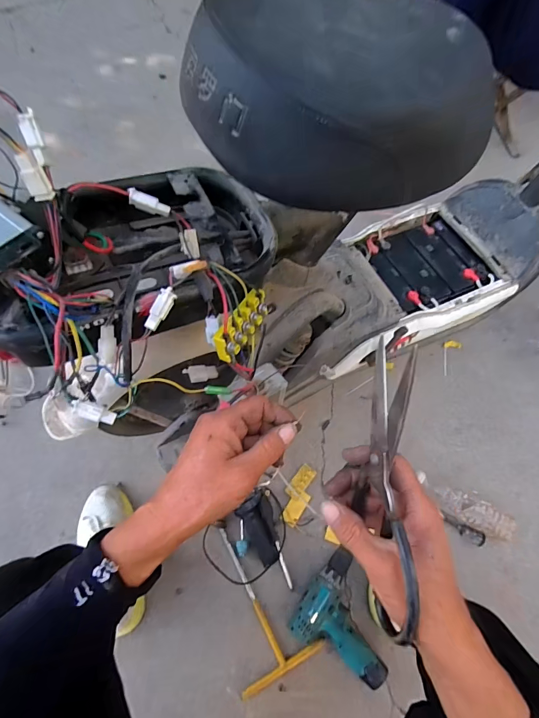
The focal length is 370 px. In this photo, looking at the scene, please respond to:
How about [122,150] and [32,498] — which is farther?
[122,150]

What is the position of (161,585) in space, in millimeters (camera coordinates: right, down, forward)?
(-213, 445, 723)

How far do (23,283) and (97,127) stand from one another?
140.4 centimetres

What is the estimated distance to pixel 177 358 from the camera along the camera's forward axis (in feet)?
1.635

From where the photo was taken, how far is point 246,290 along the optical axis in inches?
14.38

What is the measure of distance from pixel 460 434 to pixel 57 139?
1620 millimetres

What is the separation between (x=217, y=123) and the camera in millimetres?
273

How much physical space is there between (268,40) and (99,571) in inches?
15.28

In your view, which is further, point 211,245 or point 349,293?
point 349,293

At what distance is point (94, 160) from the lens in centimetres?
124.6

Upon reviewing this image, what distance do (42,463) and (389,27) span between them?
94.3cm

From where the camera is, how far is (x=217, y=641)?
2.318 ft

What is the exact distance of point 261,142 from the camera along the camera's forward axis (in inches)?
10.36

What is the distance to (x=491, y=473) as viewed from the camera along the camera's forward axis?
875 mm

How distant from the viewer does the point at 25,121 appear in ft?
0.958

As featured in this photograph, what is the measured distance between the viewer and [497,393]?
0.973 m

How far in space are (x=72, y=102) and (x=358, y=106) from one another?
1.664 meters

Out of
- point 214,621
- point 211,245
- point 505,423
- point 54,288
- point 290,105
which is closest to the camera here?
point 290,105

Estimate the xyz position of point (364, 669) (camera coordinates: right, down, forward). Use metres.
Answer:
(0.170, 0.559, 0.661)

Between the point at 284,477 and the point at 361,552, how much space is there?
1.928 feet

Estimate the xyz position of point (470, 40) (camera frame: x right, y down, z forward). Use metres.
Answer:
(0.167, -0.265, 0.306)

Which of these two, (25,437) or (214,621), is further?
(25,437)

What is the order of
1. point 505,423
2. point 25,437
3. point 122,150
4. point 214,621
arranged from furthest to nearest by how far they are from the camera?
point 122,150
point 505,423
point 25,437
point 214,621
